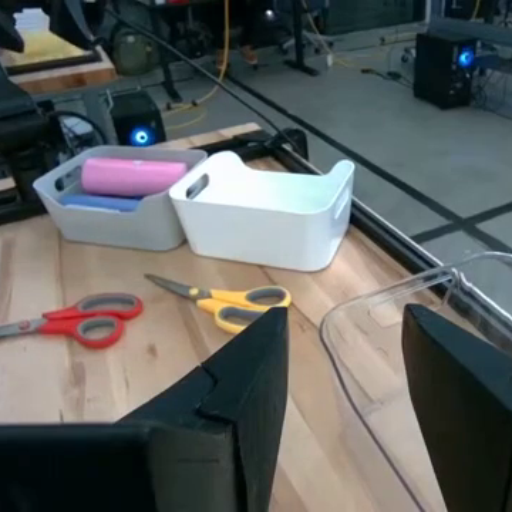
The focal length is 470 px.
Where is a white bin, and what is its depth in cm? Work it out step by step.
Pixel: (265, 218)
Edges: (176, 205), (349, 217)
Apparent size = √((349 − 176)² + (217 − 205)²) = 173 px
Actual size ≈ 19.9 cm
Distance = focal length × actual size / apparent size = 470 × 19.9 / 173 = 54.1 cm
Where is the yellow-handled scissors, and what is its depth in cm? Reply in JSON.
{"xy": [236, 307], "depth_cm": 46.7}
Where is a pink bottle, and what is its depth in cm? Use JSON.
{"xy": [113, 177], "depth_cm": 61.8}
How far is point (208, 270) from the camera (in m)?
0.542
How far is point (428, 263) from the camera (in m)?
0.506
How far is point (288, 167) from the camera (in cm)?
76.2
